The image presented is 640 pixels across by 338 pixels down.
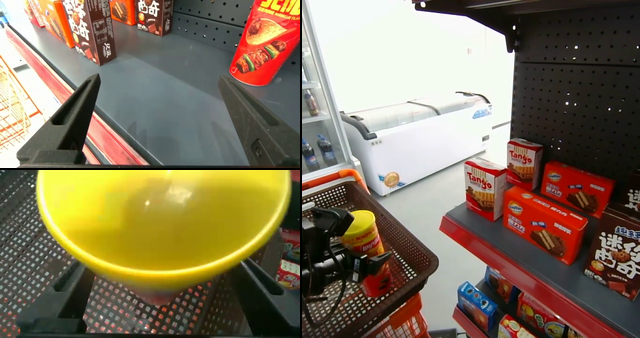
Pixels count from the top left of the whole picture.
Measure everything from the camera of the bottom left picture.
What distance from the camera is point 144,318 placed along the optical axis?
23.1cm
